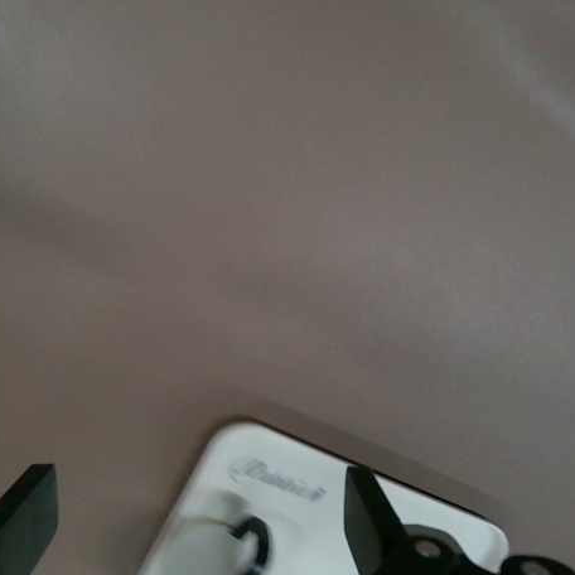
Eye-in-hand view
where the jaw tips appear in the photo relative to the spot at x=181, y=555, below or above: above
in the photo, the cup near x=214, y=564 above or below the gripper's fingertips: below
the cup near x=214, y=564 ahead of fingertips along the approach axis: 20.9 centimeters
